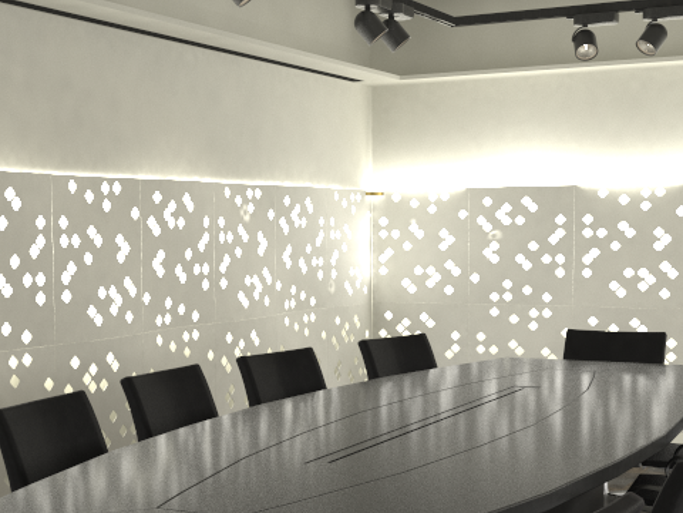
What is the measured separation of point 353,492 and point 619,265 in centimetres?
451

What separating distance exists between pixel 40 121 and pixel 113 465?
225cm

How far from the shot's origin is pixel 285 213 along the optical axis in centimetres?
646

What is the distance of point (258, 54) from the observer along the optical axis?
6096 millimetres

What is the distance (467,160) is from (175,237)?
7.75 ft

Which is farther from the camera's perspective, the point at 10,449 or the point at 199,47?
the point at 199,47

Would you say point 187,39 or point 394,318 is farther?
point 394,318

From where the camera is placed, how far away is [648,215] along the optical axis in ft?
22.3

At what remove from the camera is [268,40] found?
6426mm

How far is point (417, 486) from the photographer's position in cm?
264

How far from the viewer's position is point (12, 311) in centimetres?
456

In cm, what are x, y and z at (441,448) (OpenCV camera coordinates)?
(25, 47, 311)

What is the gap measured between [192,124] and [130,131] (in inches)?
19.9

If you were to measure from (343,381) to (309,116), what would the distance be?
1.50 meters

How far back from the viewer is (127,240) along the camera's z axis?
5.21 m

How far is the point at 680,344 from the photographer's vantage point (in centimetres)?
671

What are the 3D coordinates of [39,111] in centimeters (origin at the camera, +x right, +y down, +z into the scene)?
(-115, -55, 479)

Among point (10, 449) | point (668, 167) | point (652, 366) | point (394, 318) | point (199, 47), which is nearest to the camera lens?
point (10, 449)

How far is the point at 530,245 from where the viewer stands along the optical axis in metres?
7.19

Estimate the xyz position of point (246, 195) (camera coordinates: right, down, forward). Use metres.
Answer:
(-0.46, -0.29, 6.15)

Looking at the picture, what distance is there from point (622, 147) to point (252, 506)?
4.94 m

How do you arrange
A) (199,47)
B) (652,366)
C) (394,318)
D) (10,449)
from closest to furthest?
(10,449), (652,366), (199,47), (394,318)

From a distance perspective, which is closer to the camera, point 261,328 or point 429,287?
point 261,328
